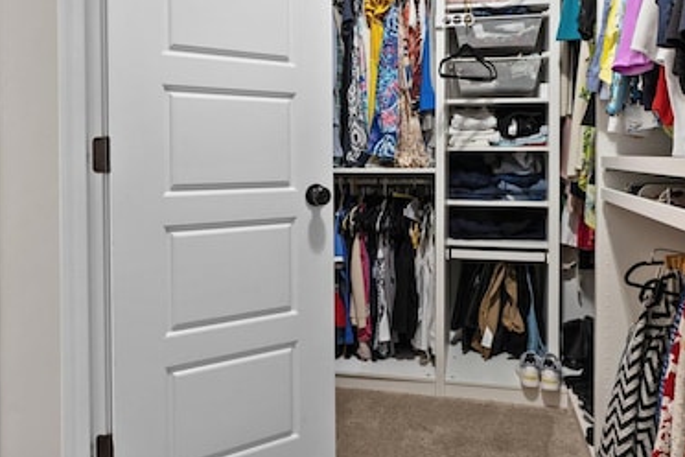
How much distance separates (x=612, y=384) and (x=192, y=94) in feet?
4.89

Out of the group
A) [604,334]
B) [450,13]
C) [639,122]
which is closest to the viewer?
[639,122]

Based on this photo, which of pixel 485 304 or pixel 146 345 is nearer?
pixel 146 345

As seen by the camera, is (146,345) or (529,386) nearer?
(146,345)

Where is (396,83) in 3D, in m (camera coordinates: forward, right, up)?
(2.79, 0.24, 0.62)

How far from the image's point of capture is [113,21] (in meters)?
1.58

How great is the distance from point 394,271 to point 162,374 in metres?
1.41

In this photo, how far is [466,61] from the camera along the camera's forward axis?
2.66 metres

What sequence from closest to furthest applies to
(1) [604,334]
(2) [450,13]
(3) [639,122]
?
(3) [639,122], (1) [604,334], (2) [450,13]

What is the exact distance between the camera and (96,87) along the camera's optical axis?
162 cm

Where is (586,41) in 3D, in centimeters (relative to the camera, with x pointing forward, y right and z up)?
(217, 83, 64)

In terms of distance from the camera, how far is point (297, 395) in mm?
1946

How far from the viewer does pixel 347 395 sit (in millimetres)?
2861

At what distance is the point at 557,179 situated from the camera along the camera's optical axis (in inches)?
103

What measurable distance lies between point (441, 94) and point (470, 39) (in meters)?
0.25

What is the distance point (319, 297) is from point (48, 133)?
0.89m

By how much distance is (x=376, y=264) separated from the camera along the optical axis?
294 centimetres

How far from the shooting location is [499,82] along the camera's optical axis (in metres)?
2.62

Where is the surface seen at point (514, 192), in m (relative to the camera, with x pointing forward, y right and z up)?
(2.72, 0.72, 0.15)

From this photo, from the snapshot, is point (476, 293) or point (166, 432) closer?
point (166, 432)

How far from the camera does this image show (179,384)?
68.5 inches

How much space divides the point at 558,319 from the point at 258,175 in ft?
4.94

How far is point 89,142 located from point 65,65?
7.8 inches
